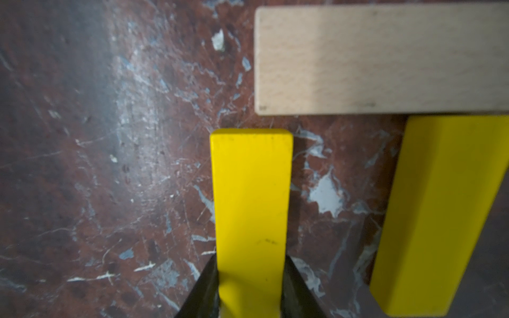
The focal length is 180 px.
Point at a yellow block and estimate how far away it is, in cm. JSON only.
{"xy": [251, 154], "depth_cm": 6.5}
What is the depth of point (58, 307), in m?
0.106
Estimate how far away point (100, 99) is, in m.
0.073
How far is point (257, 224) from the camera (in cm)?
7.3
